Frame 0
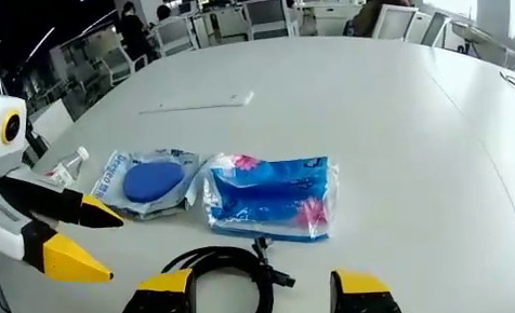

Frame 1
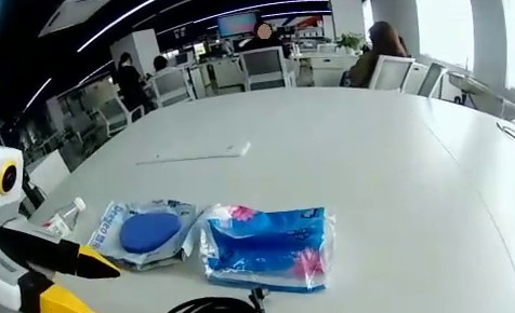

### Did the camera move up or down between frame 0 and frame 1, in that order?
Up

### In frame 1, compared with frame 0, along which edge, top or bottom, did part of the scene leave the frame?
Bottom

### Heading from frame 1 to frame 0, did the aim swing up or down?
Down

